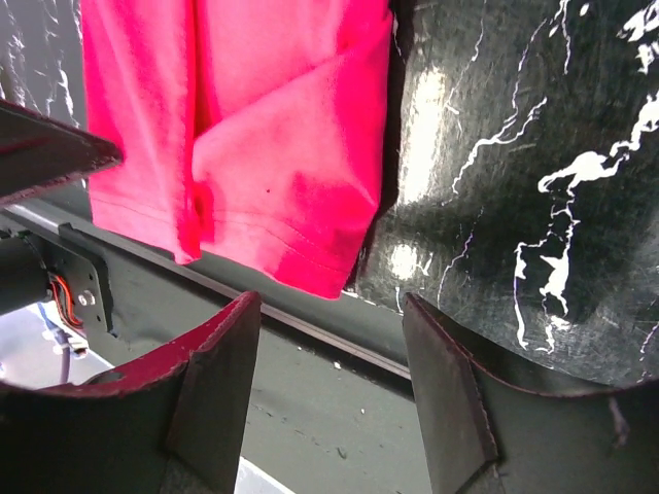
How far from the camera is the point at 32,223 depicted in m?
0.37

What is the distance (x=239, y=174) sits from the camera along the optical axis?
19.5 centimetres

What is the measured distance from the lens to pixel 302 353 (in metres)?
0.23

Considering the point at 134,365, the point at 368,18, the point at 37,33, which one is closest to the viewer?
the point at 134,365

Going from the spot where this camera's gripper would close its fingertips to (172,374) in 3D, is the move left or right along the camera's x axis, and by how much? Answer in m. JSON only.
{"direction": "left", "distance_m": 0.029}

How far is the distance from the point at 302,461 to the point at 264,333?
3.47 inches

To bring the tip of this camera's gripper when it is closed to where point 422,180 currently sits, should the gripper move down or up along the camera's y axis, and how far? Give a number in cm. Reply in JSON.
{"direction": "up", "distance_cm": 4.8}

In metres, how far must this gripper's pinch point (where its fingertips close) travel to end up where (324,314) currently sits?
0.07

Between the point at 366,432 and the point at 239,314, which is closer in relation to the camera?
the point at 239,314

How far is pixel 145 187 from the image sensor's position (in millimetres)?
221

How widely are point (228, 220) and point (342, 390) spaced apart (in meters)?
0.11

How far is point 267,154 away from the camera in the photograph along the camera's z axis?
0.18 meters

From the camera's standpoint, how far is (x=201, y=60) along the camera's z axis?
0.19m

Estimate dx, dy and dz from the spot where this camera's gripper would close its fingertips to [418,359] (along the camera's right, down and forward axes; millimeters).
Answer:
(28, 14, -25)

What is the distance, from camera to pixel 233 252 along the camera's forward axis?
8.59 inches

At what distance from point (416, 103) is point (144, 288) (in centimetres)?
24.2

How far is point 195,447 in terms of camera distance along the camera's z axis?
0.08 meters

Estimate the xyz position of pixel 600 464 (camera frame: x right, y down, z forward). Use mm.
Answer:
(30, 24, 45)

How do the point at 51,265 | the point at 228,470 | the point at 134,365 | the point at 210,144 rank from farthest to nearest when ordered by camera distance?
the point at 51,265 → the point at 210,144 → the point at 228,470 → the point at 134,365

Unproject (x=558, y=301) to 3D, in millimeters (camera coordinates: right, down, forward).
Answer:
(82, 18, 146)

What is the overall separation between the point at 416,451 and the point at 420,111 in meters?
0.16

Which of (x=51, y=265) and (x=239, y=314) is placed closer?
(x=239, y=314)

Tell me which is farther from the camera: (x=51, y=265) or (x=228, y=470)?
(x=51, y=265)

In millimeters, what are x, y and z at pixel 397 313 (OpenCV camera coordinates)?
(30, 29, 187)

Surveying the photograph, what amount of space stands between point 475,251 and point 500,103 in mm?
55

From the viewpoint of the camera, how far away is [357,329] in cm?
20.8

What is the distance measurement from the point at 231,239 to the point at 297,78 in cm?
9.5
